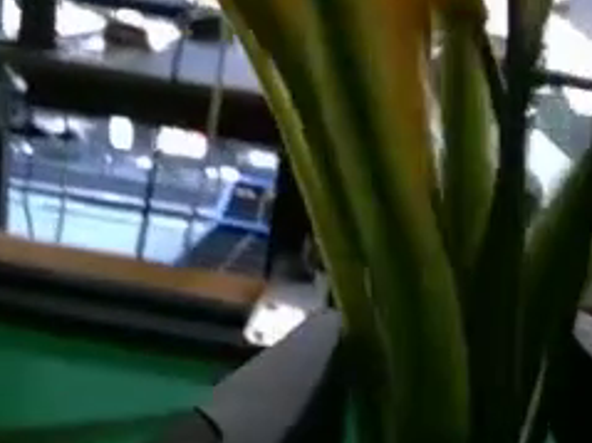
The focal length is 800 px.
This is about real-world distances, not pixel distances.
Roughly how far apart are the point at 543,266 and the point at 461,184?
0.014 meters

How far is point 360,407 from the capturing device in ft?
0.322

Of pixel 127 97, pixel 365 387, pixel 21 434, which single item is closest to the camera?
pixel 365 387

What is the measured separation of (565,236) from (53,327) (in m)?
0.581

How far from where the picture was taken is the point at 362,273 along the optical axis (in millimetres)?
92

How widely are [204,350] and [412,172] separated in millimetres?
546

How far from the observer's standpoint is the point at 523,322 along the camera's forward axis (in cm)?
9.2

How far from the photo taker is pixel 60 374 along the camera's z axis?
1.836 feet

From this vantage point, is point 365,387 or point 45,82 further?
point 45,82

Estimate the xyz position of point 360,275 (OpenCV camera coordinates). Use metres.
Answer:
(0.008, 0.006, 0.092)

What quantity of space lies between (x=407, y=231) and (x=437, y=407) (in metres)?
0.021

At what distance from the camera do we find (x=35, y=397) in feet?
1.736

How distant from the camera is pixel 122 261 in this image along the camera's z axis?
746 millimetres

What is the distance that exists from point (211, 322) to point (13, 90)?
1.525 feet

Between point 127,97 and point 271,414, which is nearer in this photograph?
point 271,414

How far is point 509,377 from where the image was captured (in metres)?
0.092

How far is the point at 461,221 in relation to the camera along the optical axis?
9.0 cm

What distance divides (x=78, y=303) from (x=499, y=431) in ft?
1.937

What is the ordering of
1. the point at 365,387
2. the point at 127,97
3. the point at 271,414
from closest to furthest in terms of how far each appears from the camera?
the point at 271,414 → the point at 365,387 → the point at 127,97

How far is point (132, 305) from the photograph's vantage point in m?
0.661

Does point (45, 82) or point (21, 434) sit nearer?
point (21, 434)

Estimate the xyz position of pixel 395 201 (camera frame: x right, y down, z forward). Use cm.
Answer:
(1.1, -0.2, 8.7)

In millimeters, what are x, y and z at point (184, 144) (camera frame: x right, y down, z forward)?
(-125, -88, 931)
